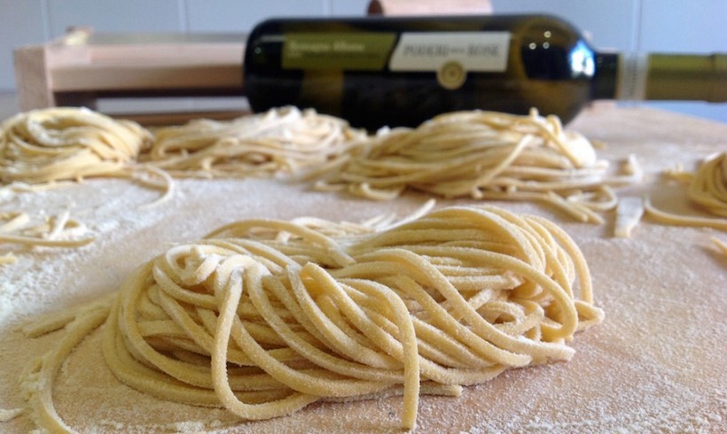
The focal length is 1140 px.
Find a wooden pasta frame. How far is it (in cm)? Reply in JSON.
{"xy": [128, 67], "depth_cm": 81.5}
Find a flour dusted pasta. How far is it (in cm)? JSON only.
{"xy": [480, 163], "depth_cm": 63.8}
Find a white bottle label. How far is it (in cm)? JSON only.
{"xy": [451, 51], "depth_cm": 75.3}
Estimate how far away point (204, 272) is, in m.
0.462
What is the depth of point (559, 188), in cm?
63.4
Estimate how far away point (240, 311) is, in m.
0.459
